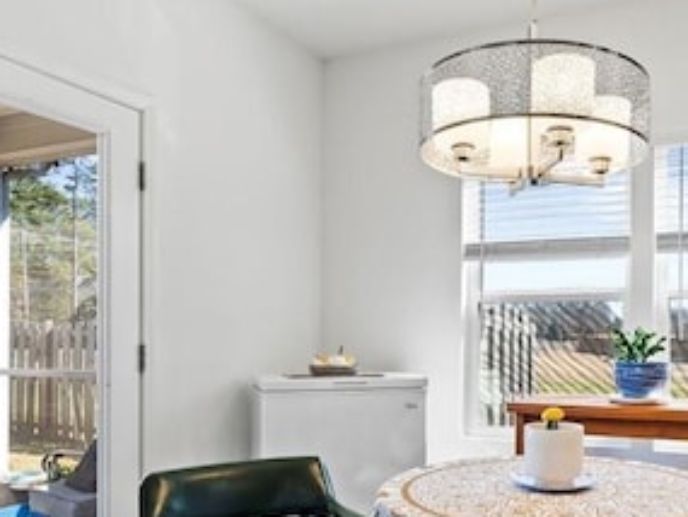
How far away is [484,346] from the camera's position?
11.4 ft

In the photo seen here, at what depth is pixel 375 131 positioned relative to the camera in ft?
12.9

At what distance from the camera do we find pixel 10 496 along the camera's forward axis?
2.59 meters

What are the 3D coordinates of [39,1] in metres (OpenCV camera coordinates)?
(-1.00, -0.87, 2.84)

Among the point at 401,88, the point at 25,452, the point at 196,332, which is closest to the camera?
the point at 25,452

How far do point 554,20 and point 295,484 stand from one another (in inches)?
102

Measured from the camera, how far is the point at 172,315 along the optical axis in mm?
3176

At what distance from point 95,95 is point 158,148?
307 millimetres

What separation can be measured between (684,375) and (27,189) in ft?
9.01

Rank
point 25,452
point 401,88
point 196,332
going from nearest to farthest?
point 25,452
point 196,332
point 401,88

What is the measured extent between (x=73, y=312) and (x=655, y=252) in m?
2.47

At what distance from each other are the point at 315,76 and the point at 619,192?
1.88 meters

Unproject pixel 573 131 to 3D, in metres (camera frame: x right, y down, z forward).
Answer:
(0.59, -0.32, 1.71)

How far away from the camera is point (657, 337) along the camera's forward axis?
2.87m

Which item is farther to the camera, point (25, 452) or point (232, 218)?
point (232, 218)

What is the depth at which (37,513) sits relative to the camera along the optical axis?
8.73 ft

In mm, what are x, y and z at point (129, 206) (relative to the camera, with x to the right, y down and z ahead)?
(-818, -181, 3067)

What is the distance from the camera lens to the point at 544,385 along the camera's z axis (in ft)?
10.7

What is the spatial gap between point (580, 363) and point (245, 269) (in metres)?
1.72

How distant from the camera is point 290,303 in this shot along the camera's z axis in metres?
3.82

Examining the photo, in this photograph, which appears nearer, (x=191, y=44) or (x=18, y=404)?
(x=18, y=404)

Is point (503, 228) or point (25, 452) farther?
point (503, 228)

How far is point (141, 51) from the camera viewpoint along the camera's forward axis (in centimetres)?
318
